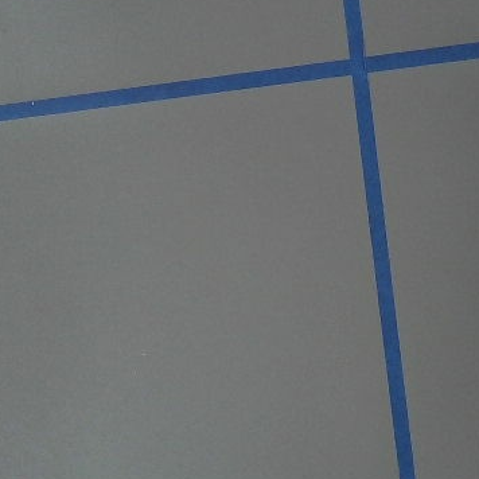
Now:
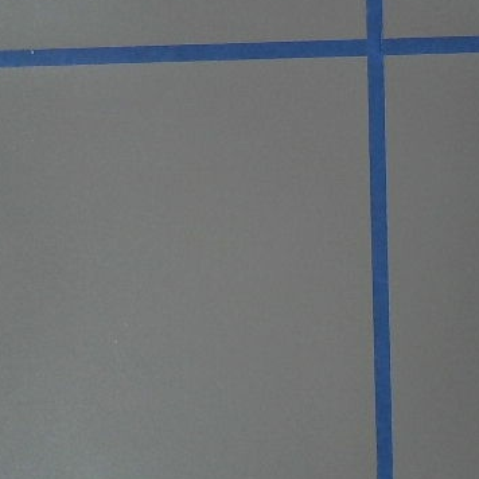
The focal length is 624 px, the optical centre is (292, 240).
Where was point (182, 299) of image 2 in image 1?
[195, 325]
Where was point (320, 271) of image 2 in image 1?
[326, 286]
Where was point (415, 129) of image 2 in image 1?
[405, 141]
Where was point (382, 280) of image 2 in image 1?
[387, 290]
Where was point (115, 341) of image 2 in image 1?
[134, 371]
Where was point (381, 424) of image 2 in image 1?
[399, 431]
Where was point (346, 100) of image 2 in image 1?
[335, 119]
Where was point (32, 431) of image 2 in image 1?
[64, 465]
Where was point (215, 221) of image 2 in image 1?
[220, 247]
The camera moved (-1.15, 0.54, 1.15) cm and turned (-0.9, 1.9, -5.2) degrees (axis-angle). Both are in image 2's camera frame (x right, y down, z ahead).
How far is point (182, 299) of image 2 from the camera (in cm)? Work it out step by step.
Match in image 1: (195, 325)
Lens distortion: small
With the camera's turn undone = (195, 325) rotated by (0.9, -1.9, 5.2) degrees = (167, 305)
Disparity in x = 167 − 182 = -15 px
Pixels from centre = 167 − 292 = -125 px
Depth = (focal length × move right − pixels from centre × move ahead) / disparity = (624 × (-1.15) − (-125) × 1.15) / (-15) = (-717.6 − (-143.75)) / (-15) = -573.85 / (-15) = 38.3 cm
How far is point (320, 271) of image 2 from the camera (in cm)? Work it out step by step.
Match in image 1: (326, 286)
Lens distortion: small
With the camera's turn undone = (326, 286) rotated by (0.9, -1.9, 5.2) degrees = (301, 278)
Disparity in x = 301 − 320 = -19 px
Pixels from centre = 301 − 292 = 9 px
Depth = (focal length × move right − pixels from centre × move ahead) / disparity = (624 × (-1.15) − 9 × 1.15) / (-19) = (-717.6 − 10.35) / (-19) = -727.95 / (-19) = 38.3 cm
